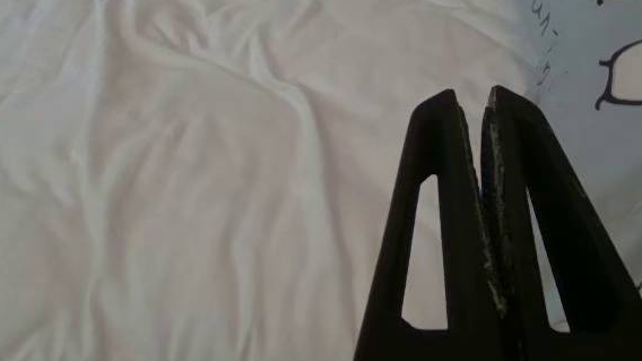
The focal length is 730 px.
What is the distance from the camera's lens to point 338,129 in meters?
0.584

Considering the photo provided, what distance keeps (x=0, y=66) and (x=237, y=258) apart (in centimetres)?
31.3

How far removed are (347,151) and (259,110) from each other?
0.287ft

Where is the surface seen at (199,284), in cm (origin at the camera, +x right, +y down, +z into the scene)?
(-7.7, 6.7, 49.3)

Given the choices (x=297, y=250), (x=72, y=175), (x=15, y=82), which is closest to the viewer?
(x=297, y=250)

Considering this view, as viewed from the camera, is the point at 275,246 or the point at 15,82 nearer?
the point at 275,246

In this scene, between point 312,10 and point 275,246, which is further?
point 312,10

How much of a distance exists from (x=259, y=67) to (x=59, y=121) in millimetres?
164

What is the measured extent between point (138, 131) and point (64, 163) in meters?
0.057

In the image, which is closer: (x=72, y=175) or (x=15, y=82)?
(x=72, y=175)

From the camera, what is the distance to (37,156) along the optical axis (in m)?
0.582

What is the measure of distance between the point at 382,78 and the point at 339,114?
0.059 metres

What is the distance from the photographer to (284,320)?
47.0cm

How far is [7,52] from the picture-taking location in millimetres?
679

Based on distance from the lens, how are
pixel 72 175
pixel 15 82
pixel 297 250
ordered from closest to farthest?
pixel 297 250 < pixel 72 175 < pixel 15 82

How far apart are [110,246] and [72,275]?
29 millimetres

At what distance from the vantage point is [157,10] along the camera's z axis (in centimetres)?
71.2

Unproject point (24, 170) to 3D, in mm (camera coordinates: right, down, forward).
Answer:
(-217, -9, 573)

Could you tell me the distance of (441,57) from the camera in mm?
641

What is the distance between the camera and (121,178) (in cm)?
56.0

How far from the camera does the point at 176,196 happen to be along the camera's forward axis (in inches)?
21.44

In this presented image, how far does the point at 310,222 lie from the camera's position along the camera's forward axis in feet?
1.697

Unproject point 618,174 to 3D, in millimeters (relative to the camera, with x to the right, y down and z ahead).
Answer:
(172, -3, 401)
